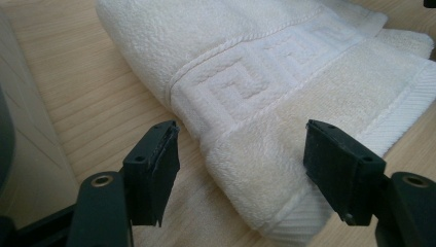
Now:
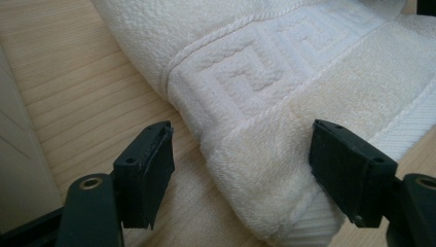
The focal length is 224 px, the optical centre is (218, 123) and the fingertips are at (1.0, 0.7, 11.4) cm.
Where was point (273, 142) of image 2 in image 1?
[261, 142]
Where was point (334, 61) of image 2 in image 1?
[315, 73]
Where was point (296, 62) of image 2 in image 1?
[281, 74]
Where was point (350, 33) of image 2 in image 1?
[330, 49]
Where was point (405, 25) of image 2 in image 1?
[385, 39]
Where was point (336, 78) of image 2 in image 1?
[317, 88]
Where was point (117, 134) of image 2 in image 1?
[130, 145]
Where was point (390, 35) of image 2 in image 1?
[368, 50]
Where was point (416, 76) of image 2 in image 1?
[392, 84]
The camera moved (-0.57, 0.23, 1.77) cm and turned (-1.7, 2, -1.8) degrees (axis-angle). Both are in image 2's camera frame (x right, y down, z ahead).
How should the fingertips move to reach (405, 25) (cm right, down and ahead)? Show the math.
In image 1: (385, 39)
Lens distortion: small
Without the rotation = (385, 39) rotated by (1.7, -2, 1.8) degrees = (377, 39)
Shift in x = 377 − 405 = -28 px
Pixels from centre = 377 − 218 = 159 px
Depth = (focal length × move right − pixels from centre × move ahead) / shift = (224 × (-0.57) − 159 × 1.77) / (-28) = (-127.68 − 281.43) / (-28) = -409.11 / (-28) = 14.6 cm
Right of the camera ≈ 12.3 cm
Down from the camera ≈ -6.5 cm
Offset = (right, down, depth) − fingertips = (12.3, -6.5, 14.6) − (1.0, 0.7, 11.4) = (11.3, -7.2, 3.2) cm
Would closing now pinch that exact spot? no
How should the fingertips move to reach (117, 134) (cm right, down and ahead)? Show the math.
In image 1: (130, 145)
Lens distortion: small
Without the rotation = (130, 145) rotated by (1.7, -2, 1.8) degrees = (121, 136)
Shift in x = 121 − 117 = 4 px, too small to triangulate
Depth by eye ≈ 12.4 cm
Right of the camera = (x − centre x) × depth / focal length = (117 − 218) × 12.4 / 224 = -5.6 cm
Down from the camera = (y − centre y) × depth / focal length = (134 − 123) × 12.4 / 224 = 0.6 cm
Offset = (right, down, depth) − fingertips = (-5.6, 0.6, 12.4) − (1.0, 0.7, 11.4) = (-6.6, -0.1, 1.0) cm
Would closing now pinch that exact spot? no
